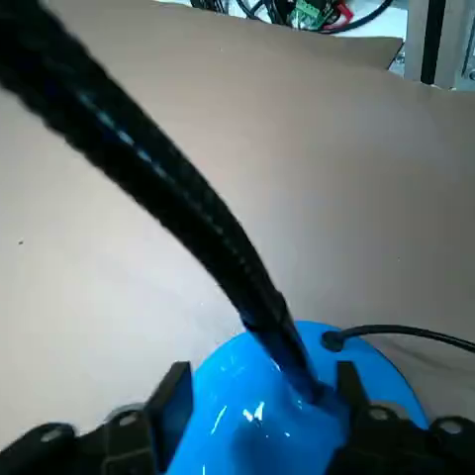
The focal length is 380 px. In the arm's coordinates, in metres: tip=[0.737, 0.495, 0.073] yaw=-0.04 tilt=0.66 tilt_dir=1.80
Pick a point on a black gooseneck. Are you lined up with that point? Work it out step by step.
Black gooseneck: at (201, 218)
Spot straight below the gripper: (289, 390)
Gap right in the picture ≈ 0.017 m (as if seen from straight overhead; perspective puts the point's pixel left of the landing spot)
Gap up in the picture ≈ 0.004 m
Picture right, in the arm's axes = (cos(yaw), sin(yaw)) = (cos(-0.04), sin(-0.04)) = (0.999, -0.040)
Picture up, in the arm's axes = (-sin(yaw), cos(yaw)) = (0.040, 0.999)
Move = gap right · picture right + gap up · picture up = 0.017 · (0.999, -0.040) + 0.004 · (0.040, 0.999) = (0.017, 0.003) m
Goal = tip + move = (0.737, 0.495) + (0.017, 0.003) = (0.754, 0.498) m
Distance to move = √(0.017² + 0.003²) = 0.017 m
Lined up (within 0.02 m)? 0.017 < 0.02, so yes
